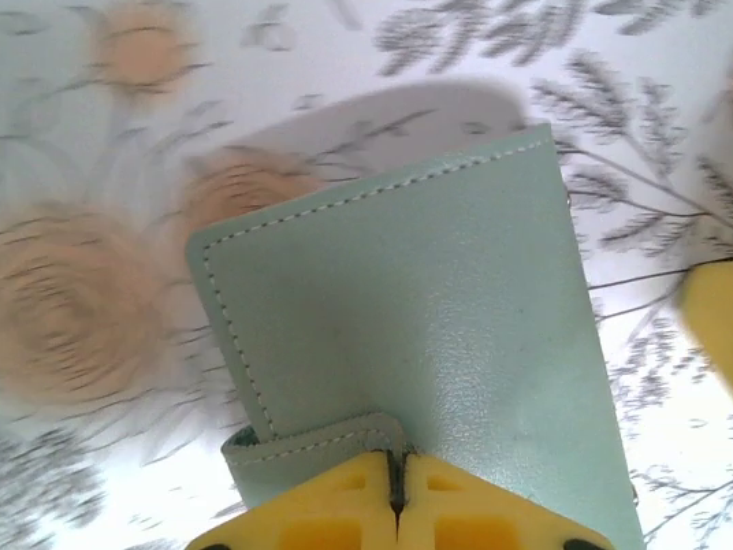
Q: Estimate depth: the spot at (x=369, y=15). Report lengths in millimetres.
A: Approx. 108 millimetres
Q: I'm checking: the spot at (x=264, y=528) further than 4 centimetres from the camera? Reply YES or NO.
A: YES
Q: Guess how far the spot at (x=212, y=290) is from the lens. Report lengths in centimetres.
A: Approx. 9.6 centimetres
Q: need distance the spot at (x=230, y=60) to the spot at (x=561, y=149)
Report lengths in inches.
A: Approx. 2.9 inches
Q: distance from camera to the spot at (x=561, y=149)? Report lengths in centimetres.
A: Approx. 11.9 centimetres
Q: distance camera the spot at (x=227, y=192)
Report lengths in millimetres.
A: Approx. 110 millimetres
